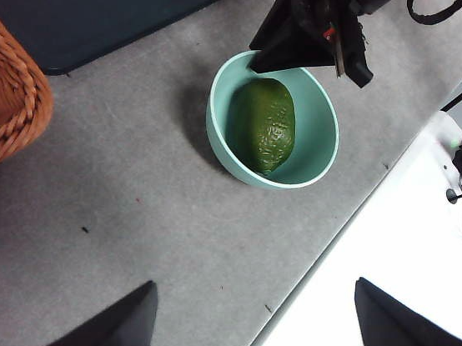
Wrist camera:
which way to nudge the arm for the bowl located at (309, 148), left or right
Answer in a sentence.
The answer is right.

Along the gripper's pointing direction, would the bowl located at (309, 148) lie beyond a 10 cm advance?
Yes.

